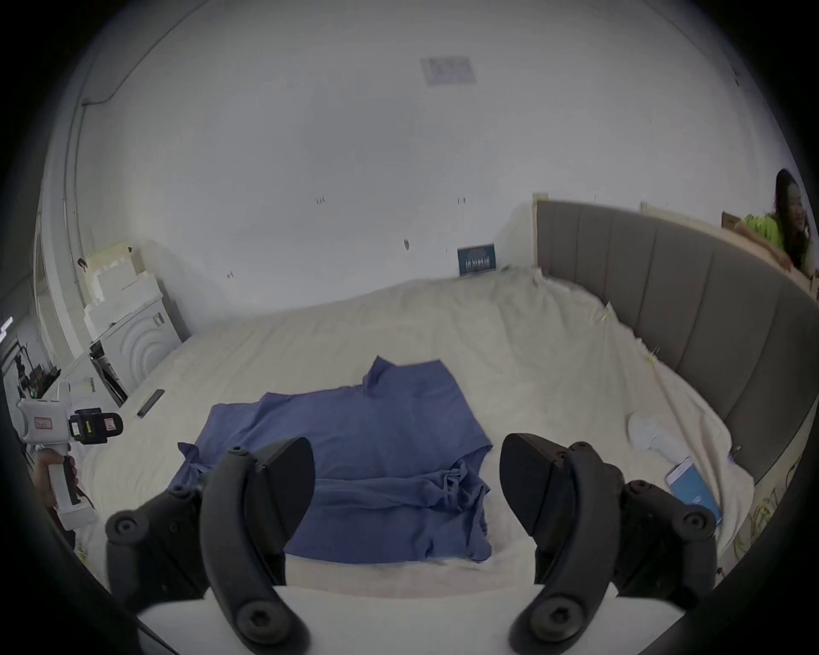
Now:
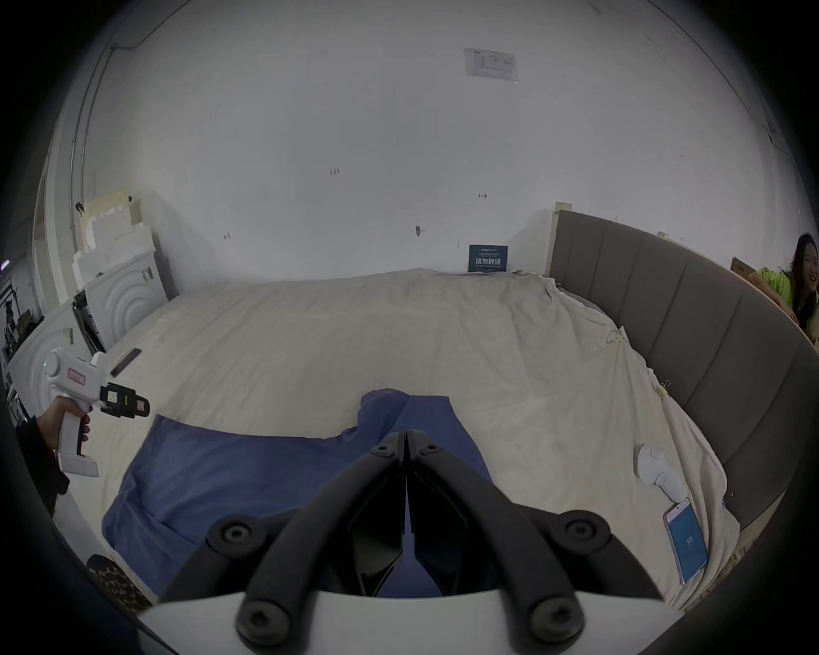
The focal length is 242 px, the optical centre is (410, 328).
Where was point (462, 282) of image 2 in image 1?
[455, 287]
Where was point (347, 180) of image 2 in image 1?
[333, 207]
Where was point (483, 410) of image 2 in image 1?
[477, 400]
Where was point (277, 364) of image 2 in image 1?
[294, 385]
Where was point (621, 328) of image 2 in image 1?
[608, 304]
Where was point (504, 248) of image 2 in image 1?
[491, 247]
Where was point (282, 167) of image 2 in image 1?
[270, 204]
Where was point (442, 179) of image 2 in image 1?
[421, 192]
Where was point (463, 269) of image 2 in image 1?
[455, 273]
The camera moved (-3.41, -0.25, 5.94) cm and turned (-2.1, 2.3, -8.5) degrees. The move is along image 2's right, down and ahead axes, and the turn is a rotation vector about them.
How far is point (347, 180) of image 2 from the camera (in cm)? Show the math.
Same point in image 1: (333, 207)
Lens distortion: too large to triangulate
Estimated depth ~ 87.4 cm
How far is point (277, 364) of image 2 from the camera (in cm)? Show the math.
Same point in image 1: (294, 385)
Lens distortion: too large to triangulate
Estimated depth ~ 49.5 cm
